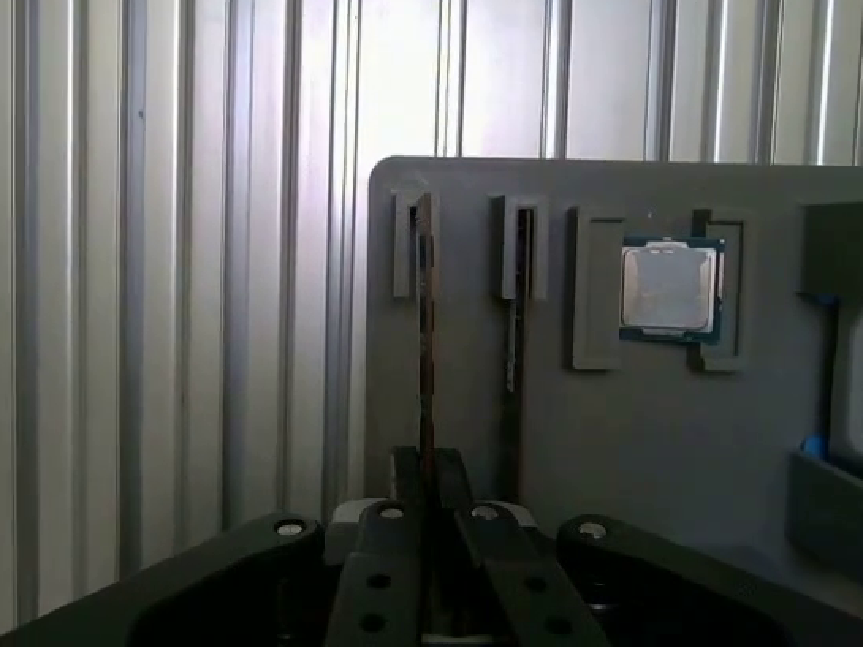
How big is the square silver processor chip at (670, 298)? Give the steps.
Physical span ≈ 3.5 cm
Edge pixels: (668, 338), (673, 240)
Span in pixels = √((673 − 668)² + (338 − 240)²) = 98 px
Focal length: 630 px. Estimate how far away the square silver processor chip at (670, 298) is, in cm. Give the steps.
Distance = focal length × physical span / span in pixels = 630 × 3.5 / 98 = 22.5 cm
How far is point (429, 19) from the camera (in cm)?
22.8
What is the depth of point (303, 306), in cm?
23.2
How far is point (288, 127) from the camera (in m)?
0.230
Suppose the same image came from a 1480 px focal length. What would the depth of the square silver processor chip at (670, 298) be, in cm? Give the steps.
Distance = focal length × physical span / span in pixels = 1480 × 3.5 / 98 = 52.9 cm
